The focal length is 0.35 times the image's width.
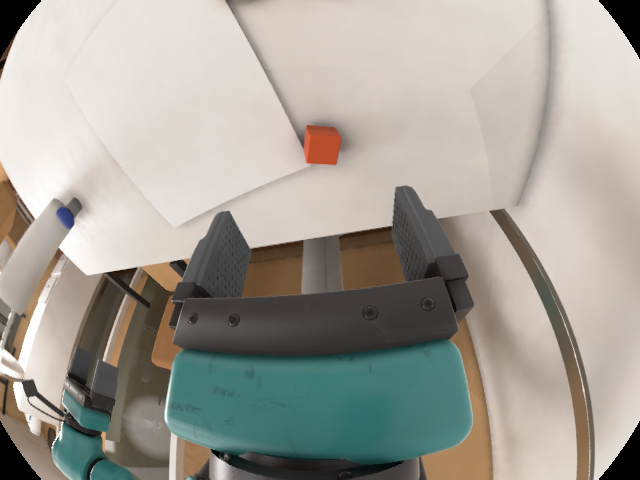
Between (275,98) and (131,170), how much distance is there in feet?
0.799

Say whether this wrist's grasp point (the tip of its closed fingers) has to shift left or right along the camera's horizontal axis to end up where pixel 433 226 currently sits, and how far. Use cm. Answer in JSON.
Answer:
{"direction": "right", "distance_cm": 5.3}

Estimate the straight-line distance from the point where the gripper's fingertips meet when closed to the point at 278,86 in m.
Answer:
0.169

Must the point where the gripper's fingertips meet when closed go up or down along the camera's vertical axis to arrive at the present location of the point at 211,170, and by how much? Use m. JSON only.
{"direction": "up", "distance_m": 0.080}

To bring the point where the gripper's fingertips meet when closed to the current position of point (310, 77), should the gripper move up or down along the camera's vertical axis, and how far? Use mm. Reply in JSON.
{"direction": "up", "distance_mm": 158}

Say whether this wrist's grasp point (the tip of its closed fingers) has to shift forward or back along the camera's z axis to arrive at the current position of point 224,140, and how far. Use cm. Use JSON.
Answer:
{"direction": "forward", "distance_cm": 9.8}

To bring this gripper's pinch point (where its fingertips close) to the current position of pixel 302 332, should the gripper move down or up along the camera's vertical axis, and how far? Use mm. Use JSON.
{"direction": "down", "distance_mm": 37}

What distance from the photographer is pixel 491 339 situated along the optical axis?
2.224 feet

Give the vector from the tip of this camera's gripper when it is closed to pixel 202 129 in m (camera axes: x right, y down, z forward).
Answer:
(-0.136, -0.121, 0.084)

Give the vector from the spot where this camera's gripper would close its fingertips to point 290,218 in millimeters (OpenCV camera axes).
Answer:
(-41, -22, 200)

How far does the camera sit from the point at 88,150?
0.200 metres

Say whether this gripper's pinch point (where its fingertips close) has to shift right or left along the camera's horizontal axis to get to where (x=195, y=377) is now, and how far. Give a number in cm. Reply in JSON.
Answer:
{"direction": "left", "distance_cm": 3.5}

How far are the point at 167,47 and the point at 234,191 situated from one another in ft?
0.698

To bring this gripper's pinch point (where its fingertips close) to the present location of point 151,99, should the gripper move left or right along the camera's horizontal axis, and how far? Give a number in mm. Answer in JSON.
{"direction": "left", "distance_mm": 199}

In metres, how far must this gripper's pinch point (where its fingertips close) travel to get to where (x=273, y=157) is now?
0.159

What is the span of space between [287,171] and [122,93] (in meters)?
0.257

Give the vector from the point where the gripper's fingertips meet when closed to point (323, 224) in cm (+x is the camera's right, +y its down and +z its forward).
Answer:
(0.9, -1.3, 20.9)

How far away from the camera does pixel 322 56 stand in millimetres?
169

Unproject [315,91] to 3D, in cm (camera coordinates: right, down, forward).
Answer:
(-0.5, -15.7, 19.8)

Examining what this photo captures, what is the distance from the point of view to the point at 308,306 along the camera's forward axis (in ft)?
0.215
